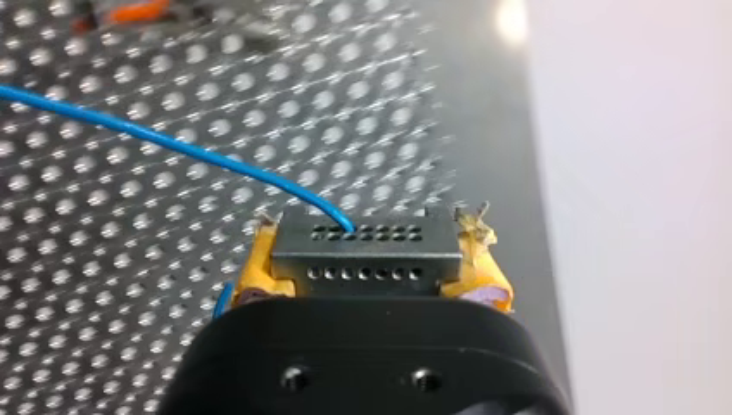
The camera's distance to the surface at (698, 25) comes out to 29.3 cm.
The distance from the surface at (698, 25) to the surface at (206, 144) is 28.8 cm.
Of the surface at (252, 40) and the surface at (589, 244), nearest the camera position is the surface at (252, 40).
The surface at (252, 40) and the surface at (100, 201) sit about 13.0 cm from each other.
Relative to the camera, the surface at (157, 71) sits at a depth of 28.3 cm.
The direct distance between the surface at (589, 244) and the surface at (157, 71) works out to 27.8 cm.
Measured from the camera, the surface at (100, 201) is 30.4 cm away.
